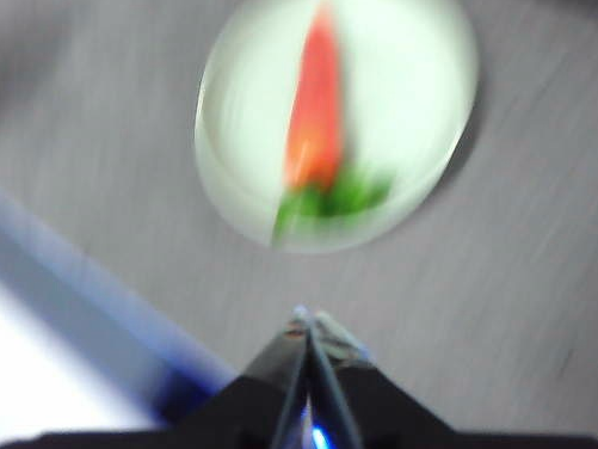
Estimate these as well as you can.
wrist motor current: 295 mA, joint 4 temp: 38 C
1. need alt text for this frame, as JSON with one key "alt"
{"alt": "Blurry view of an orange-red toy vegetable with a green top on a pale round dish, on a grey surface, with a dark gripper at the bottom"}
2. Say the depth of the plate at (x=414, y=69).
41.7 centimeters.
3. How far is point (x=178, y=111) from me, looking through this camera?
About 45.6 centimeters.
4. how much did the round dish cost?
Can't tell its price from a photo.
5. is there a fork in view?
No, no fork in view.
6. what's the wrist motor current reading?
295 mA
